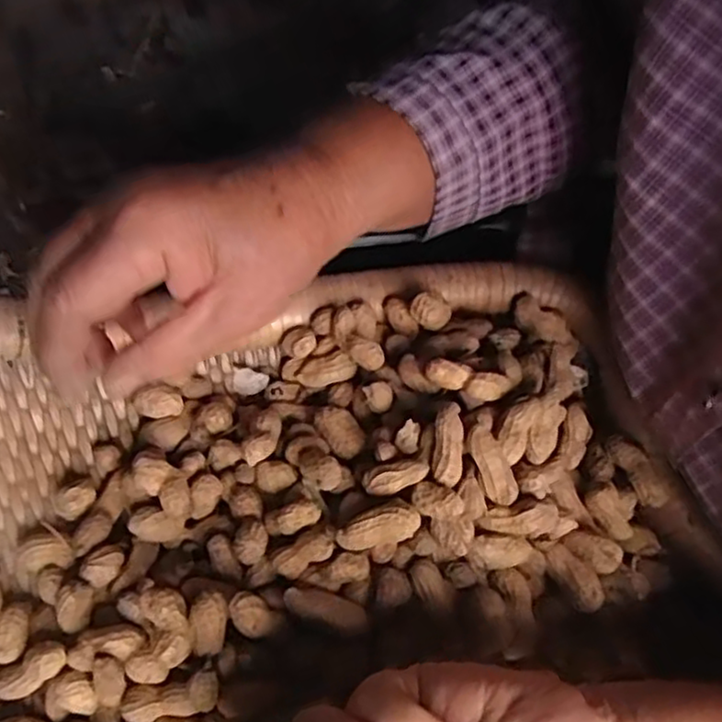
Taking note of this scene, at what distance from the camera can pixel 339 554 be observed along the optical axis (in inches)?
11.88

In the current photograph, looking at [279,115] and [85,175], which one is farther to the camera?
[279,115]

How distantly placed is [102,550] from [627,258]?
26.1 cm

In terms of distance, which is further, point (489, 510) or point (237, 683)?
point (489, 510)

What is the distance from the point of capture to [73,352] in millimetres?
263

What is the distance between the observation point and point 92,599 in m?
0.300

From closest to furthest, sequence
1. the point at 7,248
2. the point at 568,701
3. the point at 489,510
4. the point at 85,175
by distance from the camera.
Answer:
the point at 568,701 → the point at 489,510 → the point at 85,175 → the point at 7,248

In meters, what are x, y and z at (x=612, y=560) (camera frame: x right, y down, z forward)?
(0.114, 0.091, 0.323)

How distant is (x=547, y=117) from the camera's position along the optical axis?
0.334 m

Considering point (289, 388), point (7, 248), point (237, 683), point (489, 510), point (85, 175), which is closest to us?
point (237, 683)

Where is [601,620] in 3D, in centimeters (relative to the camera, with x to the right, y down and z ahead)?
(11.1, 12.0, 32.8)

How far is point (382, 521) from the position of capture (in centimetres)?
29.5

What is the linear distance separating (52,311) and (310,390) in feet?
0.476

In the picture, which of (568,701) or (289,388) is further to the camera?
(289,388)

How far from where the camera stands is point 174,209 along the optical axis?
9.87 inches

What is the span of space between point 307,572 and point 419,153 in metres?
0.185

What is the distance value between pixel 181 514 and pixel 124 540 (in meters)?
0.037

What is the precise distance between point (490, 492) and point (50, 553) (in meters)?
0.195

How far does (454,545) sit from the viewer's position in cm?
30.0

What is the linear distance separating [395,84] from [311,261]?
95 mm

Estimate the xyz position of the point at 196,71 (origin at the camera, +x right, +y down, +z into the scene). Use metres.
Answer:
(-0.222, -0.391, 0.958)

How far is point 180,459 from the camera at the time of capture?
0.339m

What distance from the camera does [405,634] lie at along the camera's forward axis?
0.295 meters
